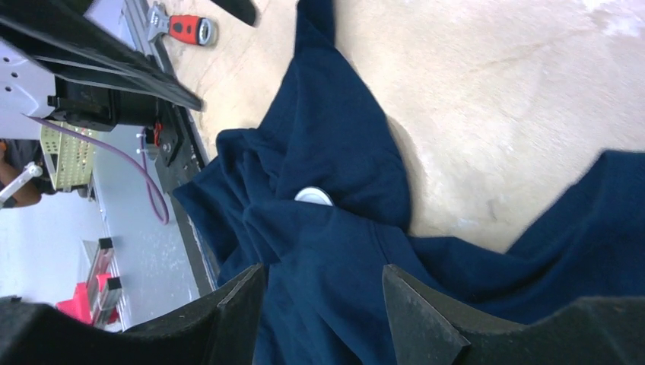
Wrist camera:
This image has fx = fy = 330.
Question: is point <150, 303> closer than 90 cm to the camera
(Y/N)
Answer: Y

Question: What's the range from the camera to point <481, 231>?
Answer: 19.2 cm

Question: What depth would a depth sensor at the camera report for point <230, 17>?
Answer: 38.5 cm

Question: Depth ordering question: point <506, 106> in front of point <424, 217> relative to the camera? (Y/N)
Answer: Y

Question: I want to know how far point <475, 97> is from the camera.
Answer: 19.2 cm

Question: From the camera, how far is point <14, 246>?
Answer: 182.2 cm

